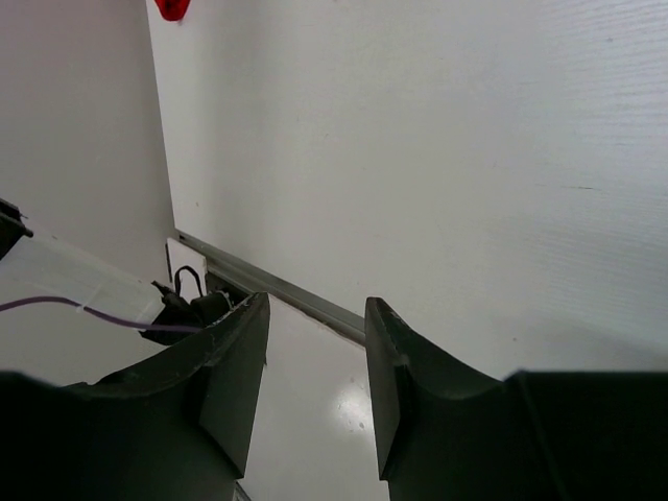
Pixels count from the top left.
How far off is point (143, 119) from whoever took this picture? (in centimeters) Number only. 78.8
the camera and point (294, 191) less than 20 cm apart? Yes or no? No.
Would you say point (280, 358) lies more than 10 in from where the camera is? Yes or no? Yes.
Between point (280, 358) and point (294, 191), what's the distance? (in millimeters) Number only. 252
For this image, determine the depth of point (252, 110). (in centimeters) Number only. 52.3
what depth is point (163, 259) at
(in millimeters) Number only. 887
